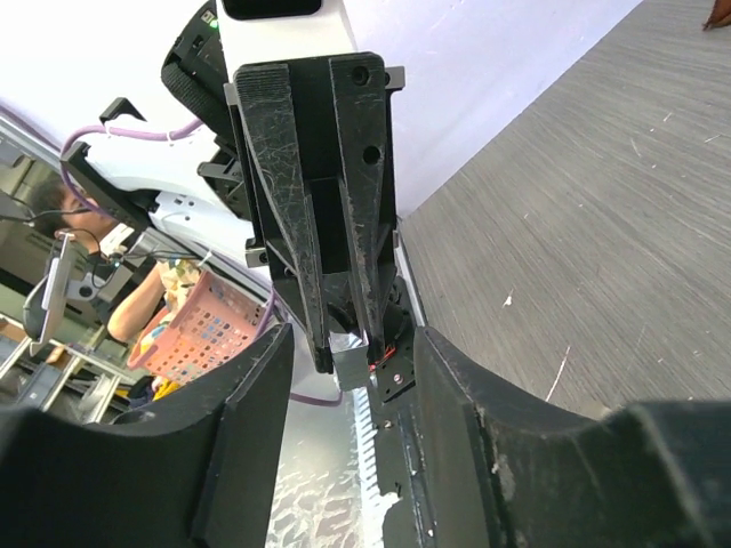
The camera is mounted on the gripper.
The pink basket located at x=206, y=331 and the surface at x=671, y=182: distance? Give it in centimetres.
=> 80.3 centimetres
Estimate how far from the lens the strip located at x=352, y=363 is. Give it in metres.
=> 0.157 metres
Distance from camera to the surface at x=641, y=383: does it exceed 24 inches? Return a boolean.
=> False
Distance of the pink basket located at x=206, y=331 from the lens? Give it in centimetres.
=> 90.8 centimetres
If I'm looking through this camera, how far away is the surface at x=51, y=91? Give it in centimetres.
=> 62.9 centimetres
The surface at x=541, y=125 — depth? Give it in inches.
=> 24.3 inches
